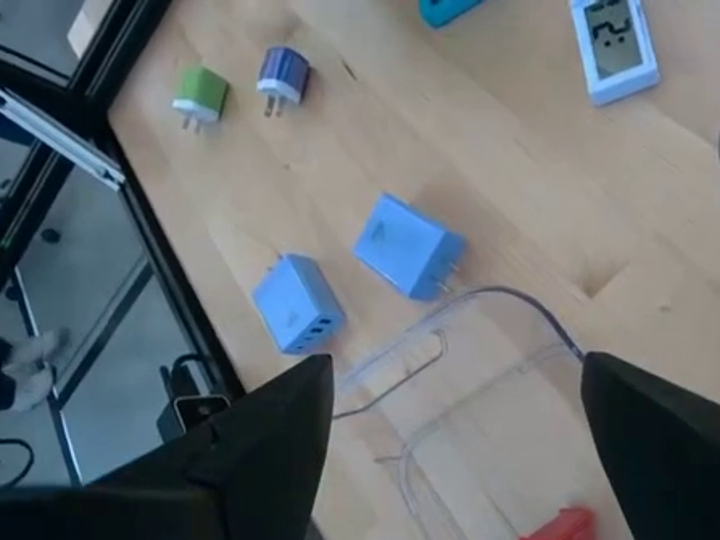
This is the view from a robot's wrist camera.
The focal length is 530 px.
Would a block dropped immediately to the image-left of the blue block located at column 408, row 247 crowd the space between the blue block located at column 408, row 247 and the green plug?
yes

To wedge a folded napkin into the gap between the green plug and the blue block located at column 408, row 247, which side of the blue block located at column 408, row 247 should it go against, from the camera's view: right or left?
left

If the blue block located at column 408, row 247 and the green plug were slid sideways until both sat on one line of sight from the camera, which would be hidden behind the other, the green plug or the blue block located at column 408, row 247?
the green plug

Using a camera frame where z increases straight out from the lens, is the z value of the green plug smaller than that of the blue block located at column 408, row 247?
no

